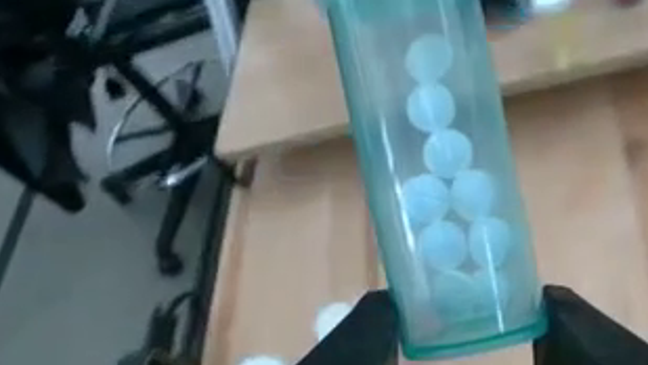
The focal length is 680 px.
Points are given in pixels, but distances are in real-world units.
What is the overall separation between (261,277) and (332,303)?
0.233ft

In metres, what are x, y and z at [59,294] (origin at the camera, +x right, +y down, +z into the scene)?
(-0.724, 0.313, 1.946)

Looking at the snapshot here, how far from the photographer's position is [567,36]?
1.504 ft

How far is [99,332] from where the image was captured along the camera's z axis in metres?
1.781

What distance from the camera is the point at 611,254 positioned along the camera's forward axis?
40.2cm

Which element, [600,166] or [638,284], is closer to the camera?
[638,284]

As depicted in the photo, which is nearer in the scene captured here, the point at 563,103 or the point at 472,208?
the point at 472,208

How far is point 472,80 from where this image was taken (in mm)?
98

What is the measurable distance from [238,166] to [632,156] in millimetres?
335

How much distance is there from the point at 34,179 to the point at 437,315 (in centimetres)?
173.7

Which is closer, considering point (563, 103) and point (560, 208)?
point (560, 208)

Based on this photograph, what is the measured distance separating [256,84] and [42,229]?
177.3 cm

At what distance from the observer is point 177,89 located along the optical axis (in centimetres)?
205.5

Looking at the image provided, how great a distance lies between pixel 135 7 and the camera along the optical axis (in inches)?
32.33

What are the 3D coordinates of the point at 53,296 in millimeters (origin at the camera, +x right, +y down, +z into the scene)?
(-742, 319, 1950)

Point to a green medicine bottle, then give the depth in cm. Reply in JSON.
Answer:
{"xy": [439, 139], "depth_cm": 9.7}

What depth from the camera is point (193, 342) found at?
52.0 centimetres

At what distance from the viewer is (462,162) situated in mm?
96
